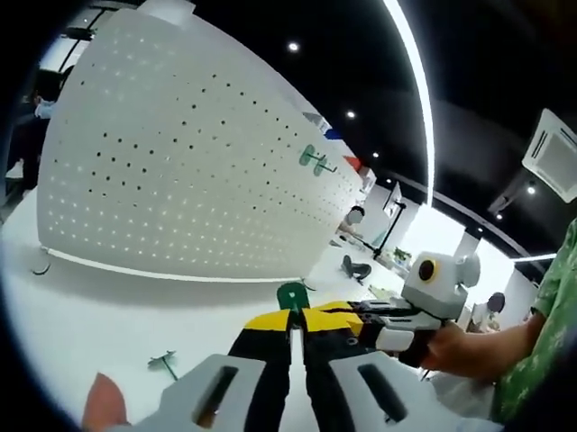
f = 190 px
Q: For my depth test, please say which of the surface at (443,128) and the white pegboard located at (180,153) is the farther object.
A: The surface at (443,128) is the more distant one.
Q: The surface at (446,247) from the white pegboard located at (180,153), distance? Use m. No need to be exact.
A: Straight line: 5.75 m.
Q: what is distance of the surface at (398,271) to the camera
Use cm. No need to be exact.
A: Around 297 cm.
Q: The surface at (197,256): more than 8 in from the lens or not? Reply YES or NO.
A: YES.
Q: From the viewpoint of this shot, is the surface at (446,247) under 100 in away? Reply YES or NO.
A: NO.
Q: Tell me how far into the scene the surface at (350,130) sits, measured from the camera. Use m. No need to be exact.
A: It's about 3.85 m away.
